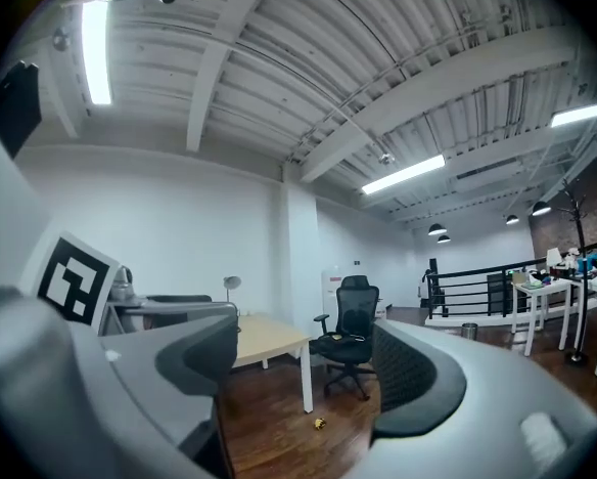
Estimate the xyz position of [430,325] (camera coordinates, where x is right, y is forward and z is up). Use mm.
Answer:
(2291, 1953, -1488)

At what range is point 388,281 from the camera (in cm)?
368.1

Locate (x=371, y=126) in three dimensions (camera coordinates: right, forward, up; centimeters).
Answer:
(72.3, 127.7, 114.3)

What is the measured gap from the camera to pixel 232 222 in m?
1.828

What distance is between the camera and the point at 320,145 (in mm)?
1938

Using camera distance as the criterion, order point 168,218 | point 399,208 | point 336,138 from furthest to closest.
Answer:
point 399,208, point 336,138, point 168,218

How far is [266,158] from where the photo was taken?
2.192 m

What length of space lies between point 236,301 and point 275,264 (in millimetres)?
678

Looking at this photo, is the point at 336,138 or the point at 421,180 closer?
the point at 336,138

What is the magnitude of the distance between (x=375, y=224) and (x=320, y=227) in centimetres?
204.2

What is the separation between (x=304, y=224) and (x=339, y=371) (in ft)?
6.272

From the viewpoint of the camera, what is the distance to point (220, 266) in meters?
1.643

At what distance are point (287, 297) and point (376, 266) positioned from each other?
257.4cm

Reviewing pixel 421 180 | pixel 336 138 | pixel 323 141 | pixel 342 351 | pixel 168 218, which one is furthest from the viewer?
pixel 421 180

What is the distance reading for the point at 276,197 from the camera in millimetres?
2276

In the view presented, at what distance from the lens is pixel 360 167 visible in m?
2.441

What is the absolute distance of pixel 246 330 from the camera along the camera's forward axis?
3.744 ft

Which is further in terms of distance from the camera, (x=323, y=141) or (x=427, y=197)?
(x=427, y=197)

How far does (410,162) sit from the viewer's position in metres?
2.145

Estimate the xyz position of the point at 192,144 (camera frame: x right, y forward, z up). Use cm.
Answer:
(-122.9, 145.6, 110.3)

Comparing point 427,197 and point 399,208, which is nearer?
point 427,197

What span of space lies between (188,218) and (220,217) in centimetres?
36.5

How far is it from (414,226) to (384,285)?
2663 mm
